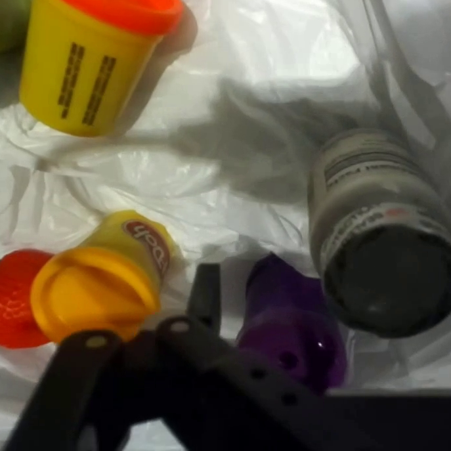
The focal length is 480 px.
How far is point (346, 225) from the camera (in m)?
0.139
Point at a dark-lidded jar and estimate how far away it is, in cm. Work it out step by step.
Position in the image: (377, 182)
Edges: (313, 263), (444, 204)
Apparent span = √((444 − 313)² + (263 − 204)²) = 144 px
True span ≈ 4.3 cm
Distance from the camera = focal length × true span ÷ apparent span = 480 × 4.3 ÷ 144 = 14.3 cm
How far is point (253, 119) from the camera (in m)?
0.195
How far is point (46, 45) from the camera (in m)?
0.157
